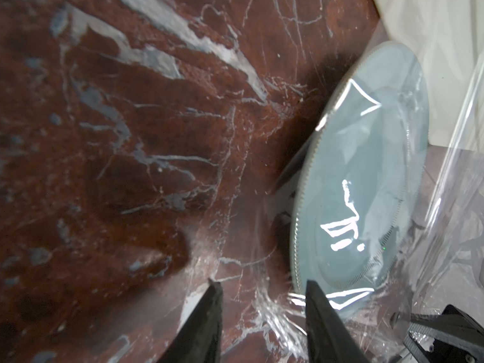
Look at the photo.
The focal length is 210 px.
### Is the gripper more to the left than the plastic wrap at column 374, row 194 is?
yes

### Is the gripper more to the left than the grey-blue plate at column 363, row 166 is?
yes

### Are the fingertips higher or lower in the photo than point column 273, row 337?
higher

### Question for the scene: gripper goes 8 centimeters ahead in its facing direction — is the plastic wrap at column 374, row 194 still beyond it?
yes

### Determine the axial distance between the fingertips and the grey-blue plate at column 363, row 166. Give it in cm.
approximately 9.5 centimeters

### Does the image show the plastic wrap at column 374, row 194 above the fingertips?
yes

